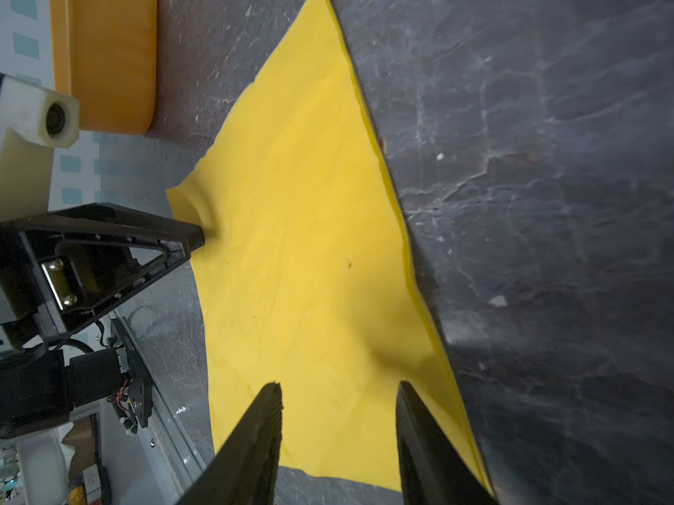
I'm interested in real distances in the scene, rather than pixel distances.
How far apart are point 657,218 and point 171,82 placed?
0.325 meters

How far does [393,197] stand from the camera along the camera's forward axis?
107mm

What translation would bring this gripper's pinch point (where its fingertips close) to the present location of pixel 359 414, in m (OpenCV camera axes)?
(0.010, 0.019, 0.030)

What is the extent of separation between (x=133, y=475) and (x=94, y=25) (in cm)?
58.0

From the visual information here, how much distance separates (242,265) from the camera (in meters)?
0.181

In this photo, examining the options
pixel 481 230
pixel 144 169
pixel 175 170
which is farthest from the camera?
pixel 144 169

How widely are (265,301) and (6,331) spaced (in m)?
0.138

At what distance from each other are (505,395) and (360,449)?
0.229ft

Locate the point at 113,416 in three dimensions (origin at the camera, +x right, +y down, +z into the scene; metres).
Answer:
(-0.440, 0.302, 0.569)

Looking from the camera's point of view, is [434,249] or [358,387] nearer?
[434,249]

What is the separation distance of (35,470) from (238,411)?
829 mm

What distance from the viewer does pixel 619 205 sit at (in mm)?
67

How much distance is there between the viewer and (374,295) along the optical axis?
115mm

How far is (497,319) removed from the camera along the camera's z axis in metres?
0.087

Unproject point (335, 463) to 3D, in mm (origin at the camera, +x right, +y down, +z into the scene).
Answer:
(-1, 95, 140)

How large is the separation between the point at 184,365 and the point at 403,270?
0.862 ft

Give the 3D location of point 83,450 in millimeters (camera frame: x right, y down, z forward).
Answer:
(-620, 454, 710)

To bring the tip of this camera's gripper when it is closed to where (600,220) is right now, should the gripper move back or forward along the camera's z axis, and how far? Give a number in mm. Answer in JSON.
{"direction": "back", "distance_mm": 27}

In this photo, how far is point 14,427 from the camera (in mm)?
309

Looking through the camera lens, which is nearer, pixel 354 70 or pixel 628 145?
pixel 628 145

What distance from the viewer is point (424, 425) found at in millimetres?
76

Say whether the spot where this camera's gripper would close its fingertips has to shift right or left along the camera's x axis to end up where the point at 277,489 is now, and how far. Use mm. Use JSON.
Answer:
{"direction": "left", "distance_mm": 36}

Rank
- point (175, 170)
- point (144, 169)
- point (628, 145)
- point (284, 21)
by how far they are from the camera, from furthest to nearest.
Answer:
point (144, 169) → point (175, 170) → point (284, 21) → point (628, 145)

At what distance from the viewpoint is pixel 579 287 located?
0.241 ft

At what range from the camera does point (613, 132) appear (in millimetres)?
66

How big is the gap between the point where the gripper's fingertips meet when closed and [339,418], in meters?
0.045
